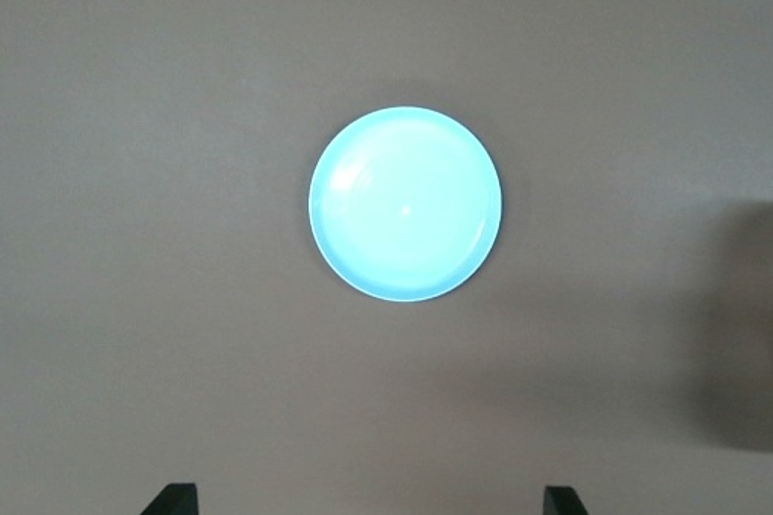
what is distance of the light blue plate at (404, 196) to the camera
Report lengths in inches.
About 23 inches.

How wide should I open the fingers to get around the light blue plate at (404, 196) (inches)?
About 7 inches.

